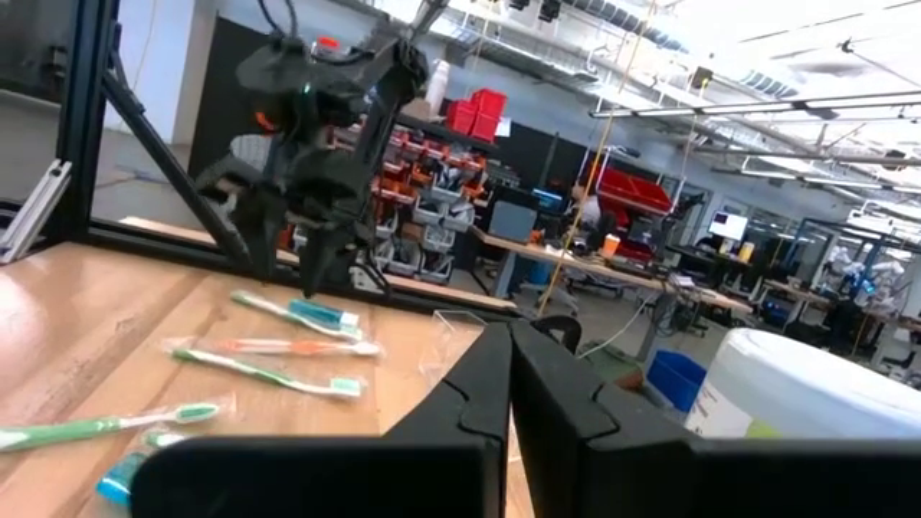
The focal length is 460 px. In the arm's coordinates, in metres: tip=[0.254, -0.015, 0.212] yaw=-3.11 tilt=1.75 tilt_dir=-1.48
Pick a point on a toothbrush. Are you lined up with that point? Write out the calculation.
Toothbrush: pixel (23, 438)
Spot straight below the gripper: below the picture
Offset right in the picture ≈ -0.250 m
Offset up in the picture ≈ 0.169 m
Picture right, in the arm's axes = (cos(yaw), sin(yaw)) = (cos(-3.11), sin(-3.11)) = (-1.000, -0.032)
Picture up, in the arm's axes = (-sin(yaw), cos(yaw)) = (0.032, -1.000)
Move = offset right × picture right + offset up × picture up = -0.250 × (-1.000, -0.032) + 0.169 × (0.032, -1.000) = (0.255, -0.161) m
Goal = tip + move = (0.254, -0.015) + (0.255, -0.161) = (0.509, -0.176) m
Distance to move = √(0.255² + (-0.161)²) = 0.302 m
Lined up (within 0.02 m)? 0.302 ≥ 0.02, so no
